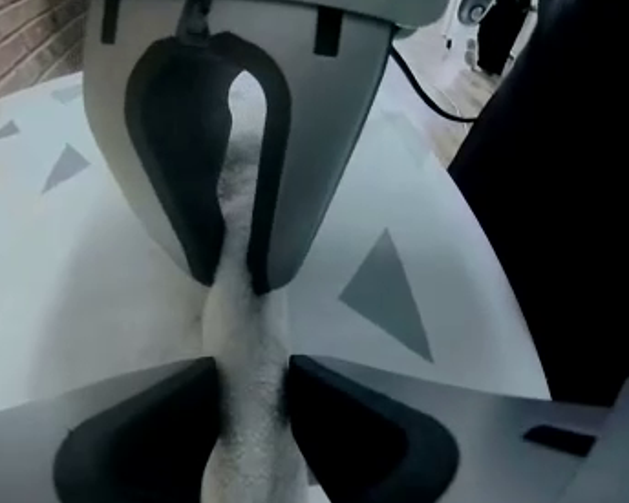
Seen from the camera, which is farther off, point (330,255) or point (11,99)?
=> Point (11,99)
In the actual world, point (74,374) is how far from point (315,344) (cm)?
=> 12.5 centimetres
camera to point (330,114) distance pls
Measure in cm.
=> 8.5 centimetres
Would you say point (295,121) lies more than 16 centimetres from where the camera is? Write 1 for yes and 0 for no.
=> 0
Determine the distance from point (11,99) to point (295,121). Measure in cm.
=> 48.0 centimetres
